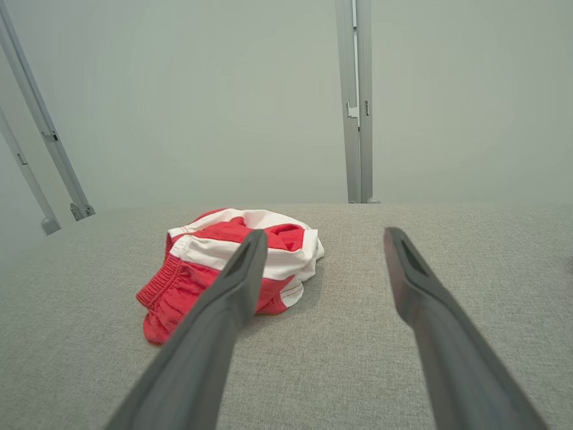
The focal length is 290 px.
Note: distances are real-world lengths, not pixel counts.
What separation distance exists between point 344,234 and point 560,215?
0.316 meters

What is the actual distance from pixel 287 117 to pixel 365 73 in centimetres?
22.2

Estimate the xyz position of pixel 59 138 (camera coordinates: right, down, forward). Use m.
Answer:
(-0.783, -0.263, 1.074)

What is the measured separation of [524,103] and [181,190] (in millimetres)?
979

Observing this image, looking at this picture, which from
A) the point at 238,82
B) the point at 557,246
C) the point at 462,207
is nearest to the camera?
the point at 557,246

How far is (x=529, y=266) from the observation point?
0.291m

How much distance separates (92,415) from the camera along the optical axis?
0.804ft

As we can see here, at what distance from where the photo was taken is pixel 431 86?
0.651 metres

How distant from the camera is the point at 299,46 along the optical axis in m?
0.700

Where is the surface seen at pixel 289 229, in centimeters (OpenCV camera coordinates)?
(0.4, 1.6, 32.6)

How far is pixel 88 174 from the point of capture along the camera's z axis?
110.7cm

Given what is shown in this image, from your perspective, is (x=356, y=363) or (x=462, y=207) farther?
(x=462, y=207)

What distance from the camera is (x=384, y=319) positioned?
264 millimetres

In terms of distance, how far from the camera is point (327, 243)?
39.0cm

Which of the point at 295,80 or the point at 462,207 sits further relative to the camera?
the point at 295,80

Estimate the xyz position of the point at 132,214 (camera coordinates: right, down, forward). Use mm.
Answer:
(-305, 0, 616)

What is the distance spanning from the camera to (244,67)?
76.4cm

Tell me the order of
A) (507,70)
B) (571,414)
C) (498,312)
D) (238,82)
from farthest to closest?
(238,82)
(507,70)
(498,312)
(571,414)

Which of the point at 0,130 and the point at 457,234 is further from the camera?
the point at 0,130

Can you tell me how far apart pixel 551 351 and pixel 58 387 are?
0.418 meters

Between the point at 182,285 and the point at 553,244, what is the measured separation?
417 millimetres

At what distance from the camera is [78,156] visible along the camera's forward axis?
3.560ft

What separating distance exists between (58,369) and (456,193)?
0.821 meters
